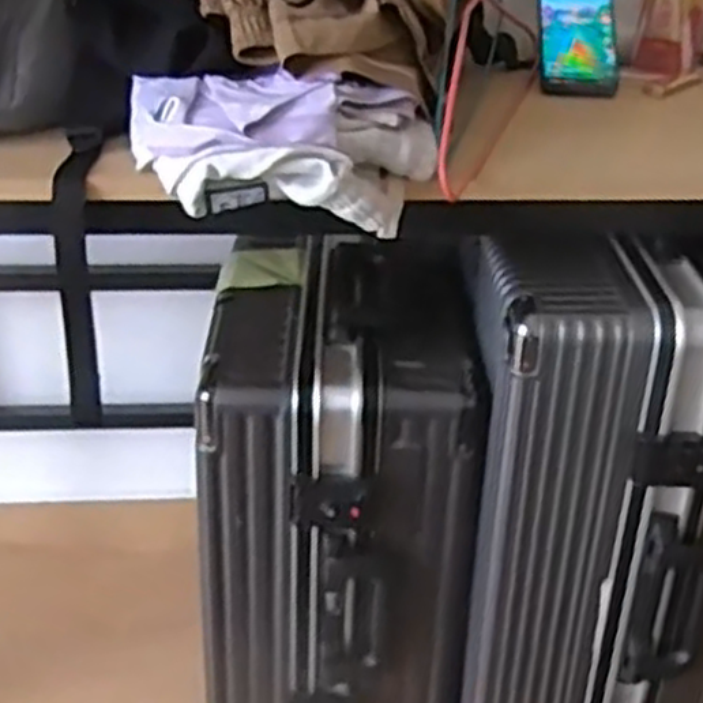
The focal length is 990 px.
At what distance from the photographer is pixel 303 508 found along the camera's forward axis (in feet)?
2.87

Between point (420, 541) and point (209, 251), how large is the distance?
0.39 m

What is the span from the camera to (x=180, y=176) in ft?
2.40

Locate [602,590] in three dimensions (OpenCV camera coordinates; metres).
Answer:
(0.229, 0.217, 0.912)

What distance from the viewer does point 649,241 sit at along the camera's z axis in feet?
2.80

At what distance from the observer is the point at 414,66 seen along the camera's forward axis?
0.77m

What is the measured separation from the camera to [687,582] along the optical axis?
89.0 cm

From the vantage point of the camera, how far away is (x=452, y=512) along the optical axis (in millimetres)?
892

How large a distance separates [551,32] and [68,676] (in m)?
0.94

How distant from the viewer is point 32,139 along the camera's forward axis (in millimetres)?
806

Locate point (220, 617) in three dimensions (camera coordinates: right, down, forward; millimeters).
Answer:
(-128, 258, 986)

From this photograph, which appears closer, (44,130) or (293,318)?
(44,130)

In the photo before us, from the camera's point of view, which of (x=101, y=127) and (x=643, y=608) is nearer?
(x=101, y=127)

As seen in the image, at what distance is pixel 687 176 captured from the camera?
832 millimetres

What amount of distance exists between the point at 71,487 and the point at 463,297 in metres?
0.70

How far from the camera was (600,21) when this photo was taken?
98.5 centimetres

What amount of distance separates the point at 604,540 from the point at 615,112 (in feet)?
1.32

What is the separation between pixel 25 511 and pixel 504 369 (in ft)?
2.79

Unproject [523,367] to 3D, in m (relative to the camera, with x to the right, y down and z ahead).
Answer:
(0.139, 0.012, 0.797)

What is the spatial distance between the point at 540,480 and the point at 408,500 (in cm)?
12.3
